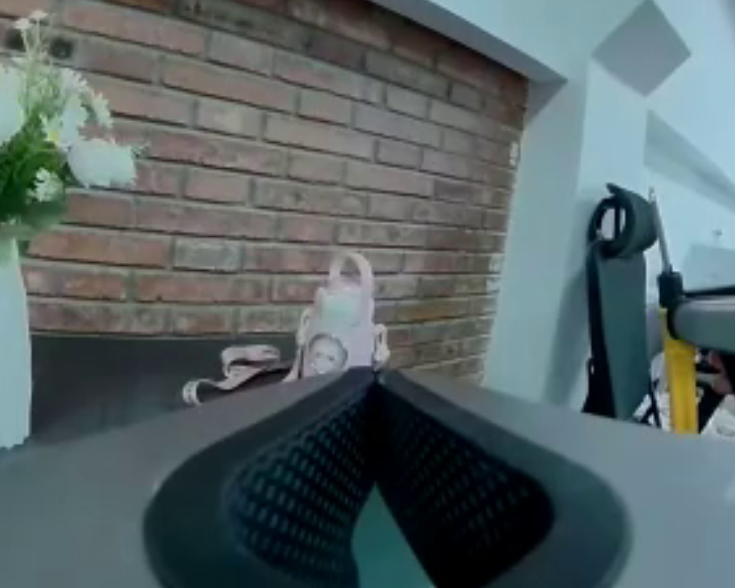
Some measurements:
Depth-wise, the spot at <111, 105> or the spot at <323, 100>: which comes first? The spot at <111, 105>
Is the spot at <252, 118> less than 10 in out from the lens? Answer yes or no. No
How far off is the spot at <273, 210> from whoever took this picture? About 26.8 in
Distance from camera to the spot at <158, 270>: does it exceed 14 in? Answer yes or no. Yes
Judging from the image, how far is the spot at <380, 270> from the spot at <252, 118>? About 16.1 in
